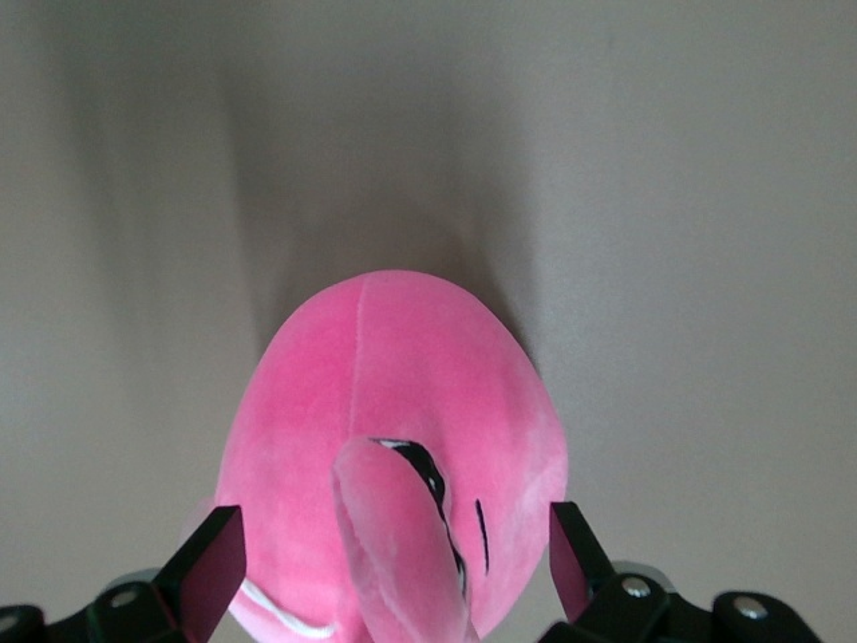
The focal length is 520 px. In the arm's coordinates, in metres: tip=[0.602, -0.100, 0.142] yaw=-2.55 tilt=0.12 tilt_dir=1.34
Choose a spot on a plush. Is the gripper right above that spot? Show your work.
Plush: at (394, 465)
Going straight down, the gripper lands at: (397, 512)
Error right in the image ≈ 0.001 m
Error up in the image ≈ 0.022 m
Image right, in the arm's axes = (cos(yaw), sin(yaw)) = (cos(-2.55), sin(-2.55)) = (-0.830, -0.558)
Image up, in the arm's axes = (-sin(yaw), cos(yaw)) = (0.558, -0.830)
Move = error right × image right + error up × image up = 0.001 × (-0.830, -0.558) + 0.022 × (0.558, -0.830) = (0.011, -0.019) m
Goal = tip + move = (0.602, -0.100) + (0.011, -0.019) = (0.613, -0.119) m
Distance to move = √(0.011² + (-0.019)²) = 0.022 m
Lined up (within 0.02 m)? 0.022 ≥ 0.02, so no
